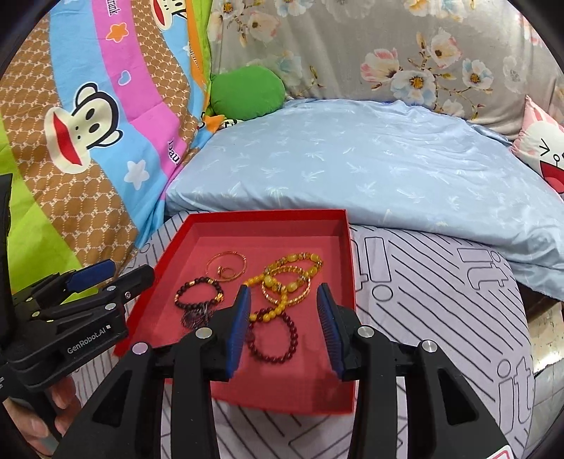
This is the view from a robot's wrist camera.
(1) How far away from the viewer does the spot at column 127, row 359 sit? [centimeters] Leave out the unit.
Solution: 5.5
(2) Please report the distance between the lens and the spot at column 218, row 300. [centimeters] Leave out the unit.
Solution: 25.2
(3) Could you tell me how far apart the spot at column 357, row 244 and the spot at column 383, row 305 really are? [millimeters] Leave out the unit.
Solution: 100
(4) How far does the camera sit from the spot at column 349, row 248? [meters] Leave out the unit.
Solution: 0.230
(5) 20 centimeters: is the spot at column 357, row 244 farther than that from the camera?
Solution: Yep.
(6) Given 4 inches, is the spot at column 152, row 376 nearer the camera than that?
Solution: Yep.
